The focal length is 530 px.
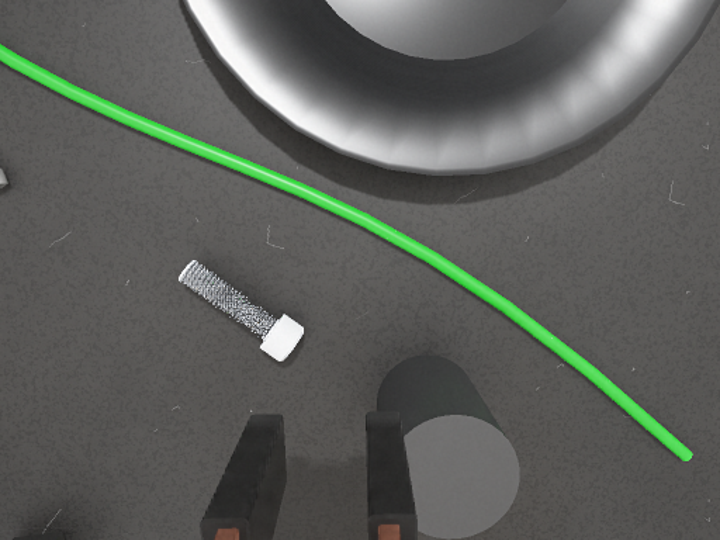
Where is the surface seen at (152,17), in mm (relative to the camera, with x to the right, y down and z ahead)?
(-89, -108, 225)

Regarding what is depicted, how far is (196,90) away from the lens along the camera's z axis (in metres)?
0.230

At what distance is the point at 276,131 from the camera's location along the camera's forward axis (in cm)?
23.4

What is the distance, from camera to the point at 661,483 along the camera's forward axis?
26.3 centimetres

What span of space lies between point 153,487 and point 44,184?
152mm

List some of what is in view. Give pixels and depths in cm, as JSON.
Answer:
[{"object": "cylinder", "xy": [450, 447], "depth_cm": 18.6}, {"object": "bolt", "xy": [227, 298], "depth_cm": 23.1}]

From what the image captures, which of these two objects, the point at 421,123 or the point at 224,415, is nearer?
the point at 421,123

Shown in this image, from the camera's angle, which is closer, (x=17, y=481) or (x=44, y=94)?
(x=44, y=94)

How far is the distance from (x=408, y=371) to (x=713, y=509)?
0.178 meters

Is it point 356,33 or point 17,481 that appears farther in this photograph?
point 17,481

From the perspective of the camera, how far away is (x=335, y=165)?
0.775 ft

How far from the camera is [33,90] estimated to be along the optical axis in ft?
0.751

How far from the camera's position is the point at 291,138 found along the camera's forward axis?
0.768 feet

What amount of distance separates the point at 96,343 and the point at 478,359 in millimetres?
181

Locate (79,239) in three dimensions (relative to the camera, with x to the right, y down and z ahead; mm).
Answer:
(-127, -14, 239)

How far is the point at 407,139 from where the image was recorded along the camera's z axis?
0.713 ft

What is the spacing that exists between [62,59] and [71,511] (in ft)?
0.697

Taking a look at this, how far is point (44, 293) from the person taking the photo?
24.2 cm
